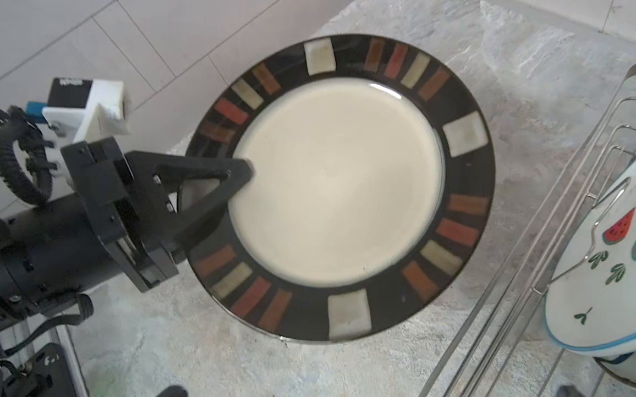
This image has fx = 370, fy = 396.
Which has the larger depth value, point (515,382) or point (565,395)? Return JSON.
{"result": "point (515,382)"}

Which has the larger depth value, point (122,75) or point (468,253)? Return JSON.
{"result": "point (122,75)"}

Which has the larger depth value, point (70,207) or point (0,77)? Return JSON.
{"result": "point (0,77)"}

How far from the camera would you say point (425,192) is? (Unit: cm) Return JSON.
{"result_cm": 24.3}

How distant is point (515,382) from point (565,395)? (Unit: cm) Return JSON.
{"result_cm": 26.2}

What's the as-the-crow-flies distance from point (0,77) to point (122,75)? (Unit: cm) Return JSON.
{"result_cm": 12.9}

